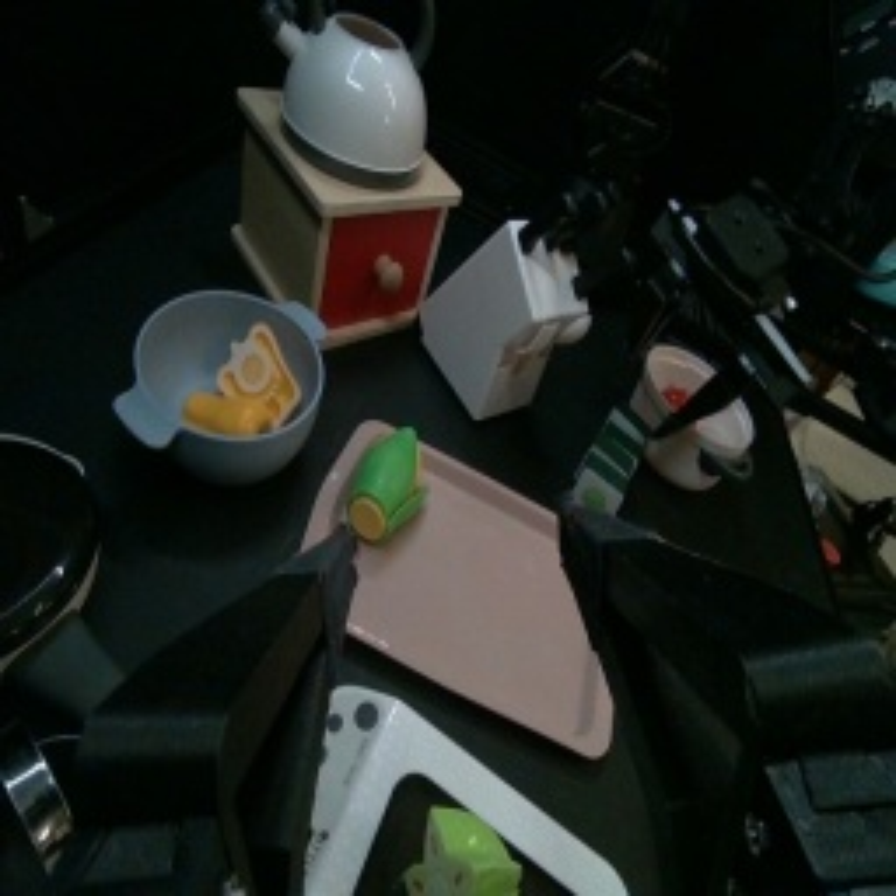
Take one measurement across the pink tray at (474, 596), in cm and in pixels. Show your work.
True span: about 15.7 cm
Edge pixels: (462, 690), (550, 514)
Span in pixels = sqrt((550 - 462)^2 + (690 - 514)^2) = 197 px
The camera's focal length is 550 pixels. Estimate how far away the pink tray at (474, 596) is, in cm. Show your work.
Distance = focal length * true span / span in pixels = 550 * 15.7 / 197 = 43.8 cm
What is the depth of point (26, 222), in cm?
47.9
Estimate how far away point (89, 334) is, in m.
0.452
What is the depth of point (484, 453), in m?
0.521
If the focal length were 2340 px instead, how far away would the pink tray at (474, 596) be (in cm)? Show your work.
Distance = focal length * true span / span in pixels = 2340 * 15.7 / 197 = 186.5 cm
